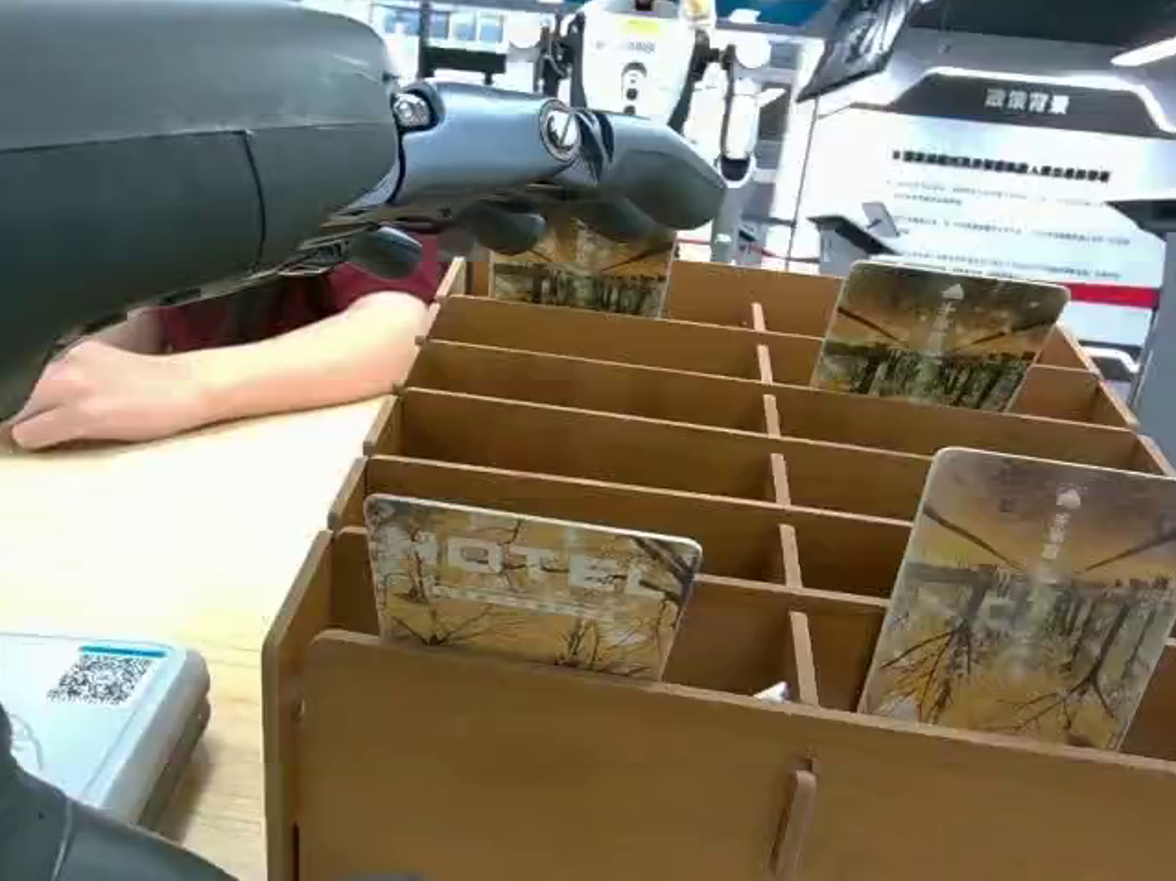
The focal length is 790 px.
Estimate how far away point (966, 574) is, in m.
0.144
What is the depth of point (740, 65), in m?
1.688
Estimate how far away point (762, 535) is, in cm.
17.1
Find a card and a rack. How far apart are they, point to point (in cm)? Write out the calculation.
Card: pixel (1055, 548), depth ≈ 14.2 cm
Rack: pixel (463, 765), depth ≈ 14.1 cm
Offset in the image plane ≈ 11.4 cm
Depth offset = 14.2 - 14.1 = 0.1 cm
Distance = √(offset in the image plane² + depth offset²) = √(11.4² + 0.1²) = 11.4 cm
